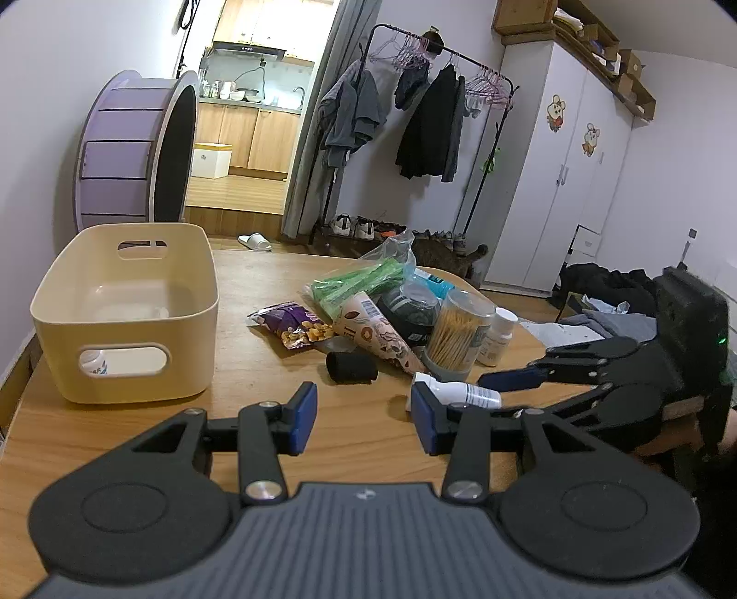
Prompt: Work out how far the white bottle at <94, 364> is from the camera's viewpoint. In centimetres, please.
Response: 16.5

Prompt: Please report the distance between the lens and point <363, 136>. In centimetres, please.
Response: 165.8

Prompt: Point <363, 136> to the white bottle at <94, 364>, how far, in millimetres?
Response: 1777

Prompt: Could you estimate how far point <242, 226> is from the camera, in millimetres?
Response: 2043

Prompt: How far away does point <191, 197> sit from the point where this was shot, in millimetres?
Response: 2065

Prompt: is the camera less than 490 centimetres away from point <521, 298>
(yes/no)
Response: Yes

